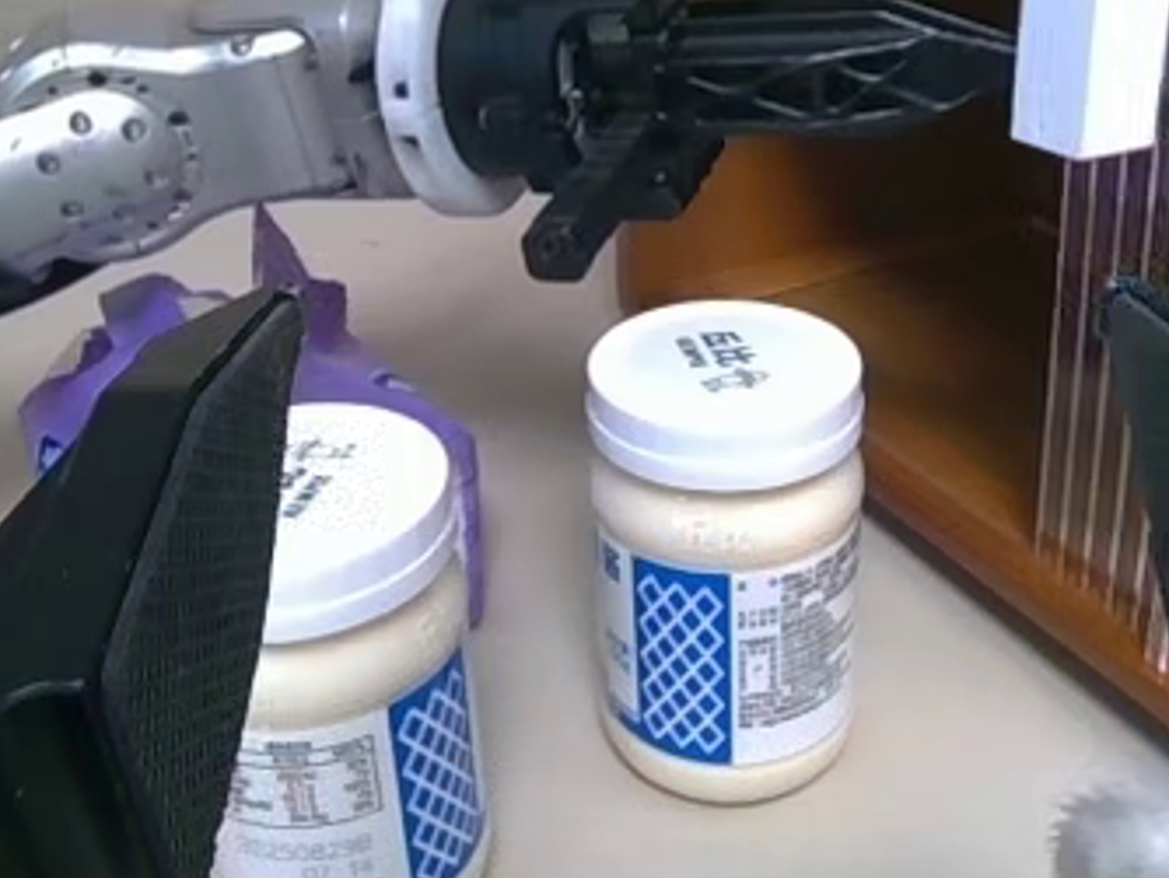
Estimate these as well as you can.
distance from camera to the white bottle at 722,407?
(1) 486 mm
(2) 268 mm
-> 2
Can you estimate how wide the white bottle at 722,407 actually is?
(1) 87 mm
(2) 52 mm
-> 2
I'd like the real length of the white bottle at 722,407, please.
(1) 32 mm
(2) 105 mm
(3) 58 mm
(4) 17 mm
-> 2
